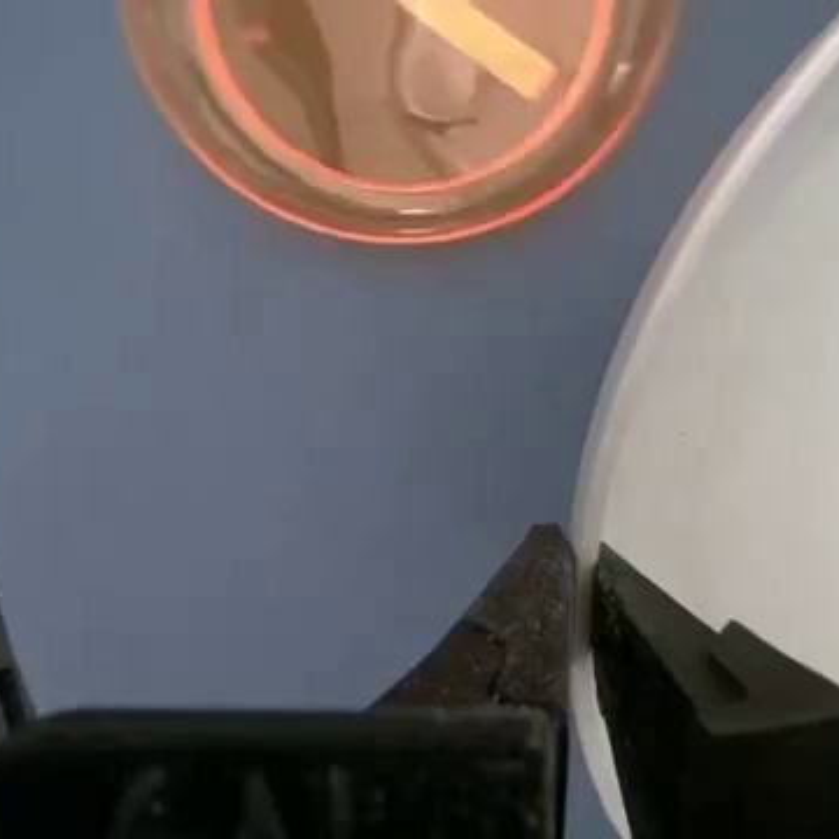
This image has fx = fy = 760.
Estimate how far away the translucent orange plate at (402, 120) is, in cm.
22.6
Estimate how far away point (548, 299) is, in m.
0.232
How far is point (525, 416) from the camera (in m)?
0.233
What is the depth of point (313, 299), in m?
0.229
